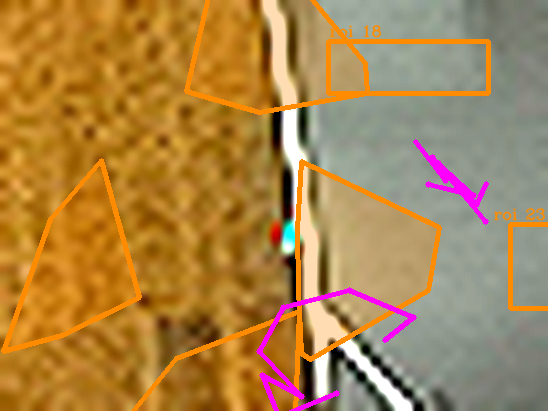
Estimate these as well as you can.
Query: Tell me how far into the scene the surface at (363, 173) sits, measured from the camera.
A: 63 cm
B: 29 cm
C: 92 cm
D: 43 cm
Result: D
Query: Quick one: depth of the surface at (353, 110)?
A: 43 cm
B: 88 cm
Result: A
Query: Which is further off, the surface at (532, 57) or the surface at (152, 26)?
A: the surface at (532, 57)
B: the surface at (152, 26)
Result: B
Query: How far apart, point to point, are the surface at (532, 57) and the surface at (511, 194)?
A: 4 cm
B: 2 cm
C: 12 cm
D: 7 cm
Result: D
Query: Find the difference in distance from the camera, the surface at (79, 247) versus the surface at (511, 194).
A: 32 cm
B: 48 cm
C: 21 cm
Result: A
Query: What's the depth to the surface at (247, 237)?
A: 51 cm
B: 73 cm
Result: B
